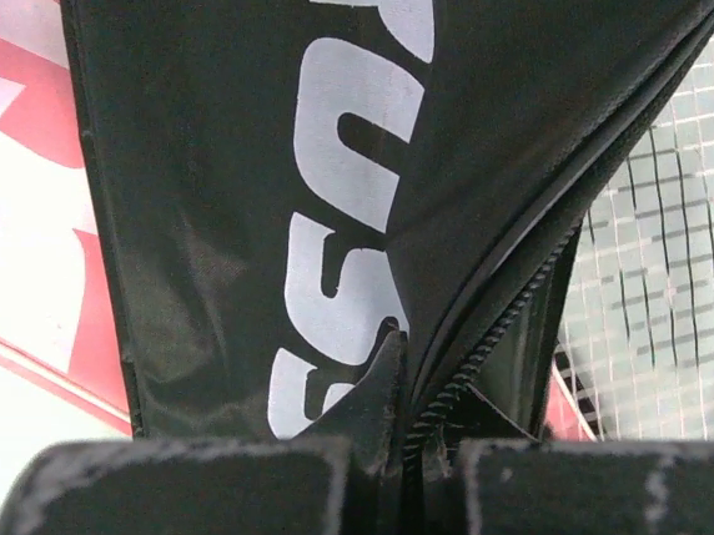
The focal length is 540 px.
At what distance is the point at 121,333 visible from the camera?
0.711ft

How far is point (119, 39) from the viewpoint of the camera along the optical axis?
0.182 metres

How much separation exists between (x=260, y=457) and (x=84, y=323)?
205mm

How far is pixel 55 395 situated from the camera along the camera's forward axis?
0.219m

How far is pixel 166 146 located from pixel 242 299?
0.065 m

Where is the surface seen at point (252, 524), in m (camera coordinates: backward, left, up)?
(-0.032, 0.006, -0.015)

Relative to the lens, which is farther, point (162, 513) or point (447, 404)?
point (447, 404)

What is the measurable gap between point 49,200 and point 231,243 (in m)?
0.062

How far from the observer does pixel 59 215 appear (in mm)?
204

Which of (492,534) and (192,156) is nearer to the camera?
(492,534)

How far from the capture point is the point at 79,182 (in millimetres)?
201

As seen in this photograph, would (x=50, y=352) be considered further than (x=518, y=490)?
Yes

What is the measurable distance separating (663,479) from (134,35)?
196 mm

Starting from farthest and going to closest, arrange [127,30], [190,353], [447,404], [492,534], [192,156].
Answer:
[190,353], [192,156], [127,30], [447,404], [492,534]

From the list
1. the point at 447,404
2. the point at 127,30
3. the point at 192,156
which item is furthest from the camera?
the point at 192,156

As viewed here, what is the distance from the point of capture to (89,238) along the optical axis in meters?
0.208

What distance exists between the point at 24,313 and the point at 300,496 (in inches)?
8.40

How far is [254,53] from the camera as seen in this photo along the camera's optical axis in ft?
0.632

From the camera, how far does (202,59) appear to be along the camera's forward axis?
0.189 metres

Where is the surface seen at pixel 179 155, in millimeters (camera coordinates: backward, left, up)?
(-200, 62, 40)

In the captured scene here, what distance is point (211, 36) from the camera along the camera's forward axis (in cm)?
18.7

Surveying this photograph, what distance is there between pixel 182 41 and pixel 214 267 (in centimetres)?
8.1

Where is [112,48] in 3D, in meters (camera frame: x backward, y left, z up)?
(-0.183, 0.077, 0.070)
